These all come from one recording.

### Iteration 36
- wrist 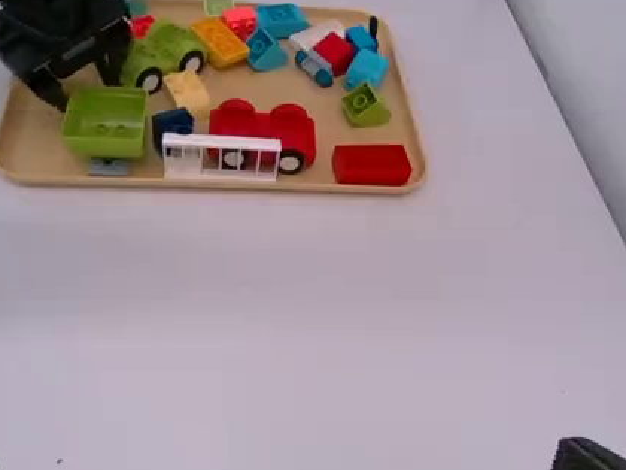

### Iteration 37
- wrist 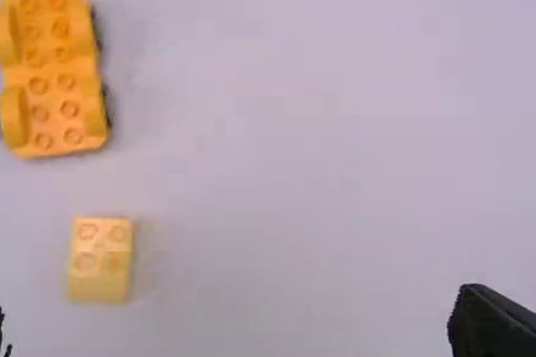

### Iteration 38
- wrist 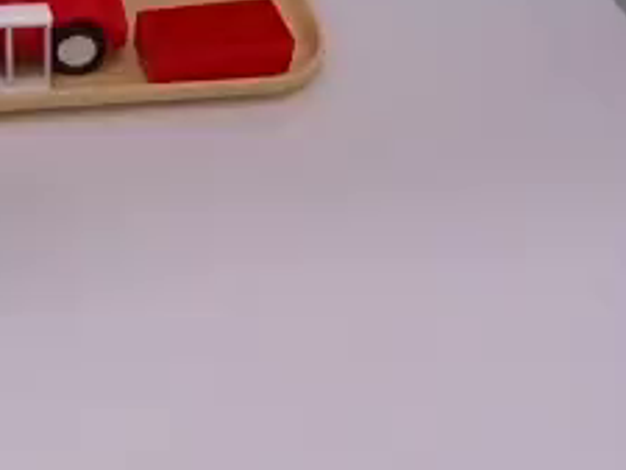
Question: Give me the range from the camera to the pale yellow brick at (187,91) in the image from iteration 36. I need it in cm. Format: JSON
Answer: {"value_cm": 54}

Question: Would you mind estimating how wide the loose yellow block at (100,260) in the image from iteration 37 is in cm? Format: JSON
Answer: {"value_cm": 3}


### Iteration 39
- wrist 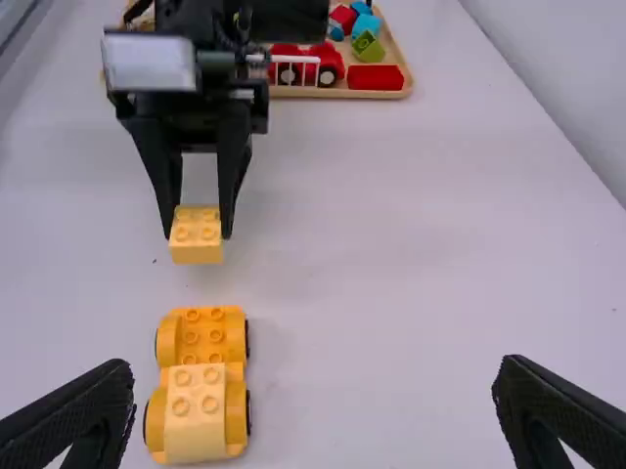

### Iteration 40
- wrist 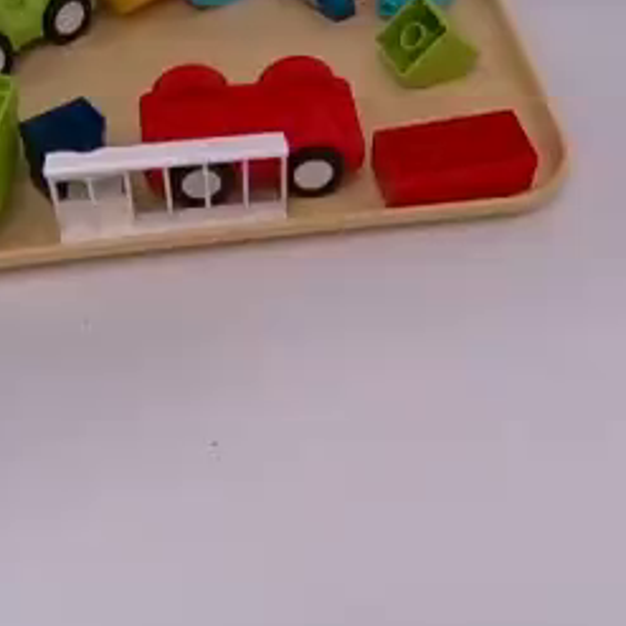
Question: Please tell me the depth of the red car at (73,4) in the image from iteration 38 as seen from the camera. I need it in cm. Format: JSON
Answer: {"value_cm": 47}

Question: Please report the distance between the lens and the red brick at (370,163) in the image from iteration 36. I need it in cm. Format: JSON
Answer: {"value_cm": 51}

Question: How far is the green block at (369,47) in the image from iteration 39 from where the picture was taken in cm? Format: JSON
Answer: {"value_cm": 51}

